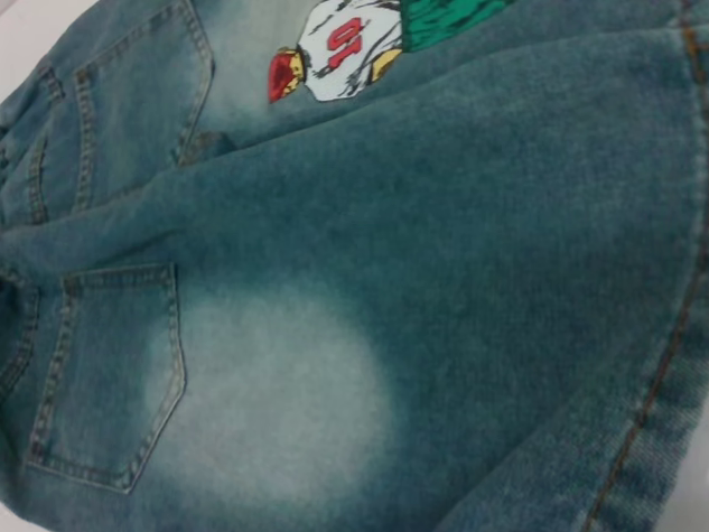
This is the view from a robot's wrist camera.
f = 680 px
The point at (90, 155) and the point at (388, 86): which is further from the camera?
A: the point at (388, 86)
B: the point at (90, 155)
B
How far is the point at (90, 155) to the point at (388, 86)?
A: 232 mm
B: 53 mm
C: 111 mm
A
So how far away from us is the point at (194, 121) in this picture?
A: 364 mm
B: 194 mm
A
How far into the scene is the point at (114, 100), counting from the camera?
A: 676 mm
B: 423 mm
B
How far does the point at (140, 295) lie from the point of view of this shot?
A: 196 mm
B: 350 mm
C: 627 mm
B
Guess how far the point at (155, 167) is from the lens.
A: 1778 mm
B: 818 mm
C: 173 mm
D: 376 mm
D
